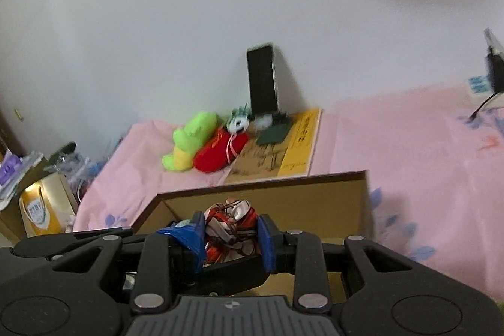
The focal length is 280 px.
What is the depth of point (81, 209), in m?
0.676
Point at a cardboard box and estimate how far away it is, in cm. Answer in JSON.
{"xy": [328, 205], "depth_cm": 31.2}
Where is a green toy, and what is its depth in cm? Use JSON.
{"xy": [193, 136], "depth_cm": 68.3}
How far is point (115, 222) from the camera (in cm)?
63.2
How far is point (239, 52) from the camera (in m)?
0.643
